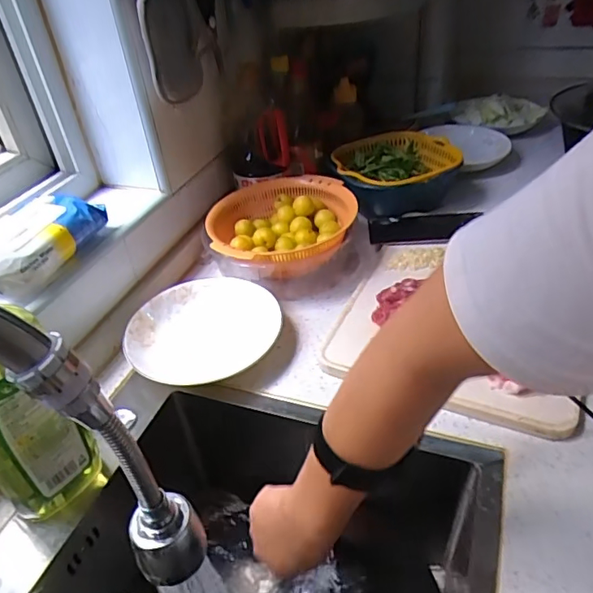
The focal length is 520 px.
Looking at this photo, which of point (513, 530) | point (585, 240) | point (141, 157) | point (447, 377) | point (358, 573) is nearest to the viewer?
point (585, 240)

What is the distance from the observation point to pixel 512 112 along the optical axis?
3.819 ft

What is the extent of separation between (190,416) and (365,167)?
559 mm

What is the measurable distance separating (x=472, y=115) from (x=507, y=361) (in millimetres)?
1092

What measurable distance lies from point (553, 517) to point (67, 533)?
458 mm

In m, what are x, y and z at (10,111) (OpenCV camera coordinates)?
(-0.405, -0.261, 0.733)

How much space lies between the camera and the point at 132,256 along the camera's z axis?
0.75m

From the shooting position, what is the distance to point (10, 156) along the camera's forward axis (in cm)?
76.0

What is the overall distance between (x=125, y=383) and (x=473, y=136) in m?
0.90

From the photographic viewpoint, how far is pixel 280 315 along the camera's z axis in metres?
0.70

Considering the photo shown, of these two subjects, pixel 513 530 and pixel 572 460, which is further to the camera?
pixel 572 460

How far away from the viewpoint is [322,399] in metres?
0.60

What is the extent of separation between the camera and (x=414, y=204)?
2.953 ft

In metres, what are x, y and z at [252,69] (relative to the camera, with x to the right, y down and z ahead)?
(-0.079, -0.406, 0.926)

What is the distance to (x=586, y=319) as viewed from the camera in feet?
0.76

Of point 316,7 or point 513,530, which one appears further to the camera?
point 316,7

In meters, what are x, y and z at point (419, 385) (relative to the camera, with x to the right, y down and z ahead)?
(0.079, 0.057, 0.334)

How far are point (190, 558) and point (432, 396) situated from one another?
0.662ft

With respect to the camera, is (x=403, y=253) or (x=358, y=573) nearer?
(x=358, y=573)

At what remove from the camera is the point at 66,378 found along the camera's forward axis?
263 mm

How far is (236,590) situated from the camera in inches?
23.75

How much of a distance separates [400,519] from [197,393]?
0.967 ft

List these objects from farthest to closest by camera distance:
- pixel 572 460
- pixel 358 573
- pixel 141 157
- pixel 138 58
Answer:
1. pixel 141 157
2. pixel 138 58
3. pixel 358 573
4. pixel 572 460
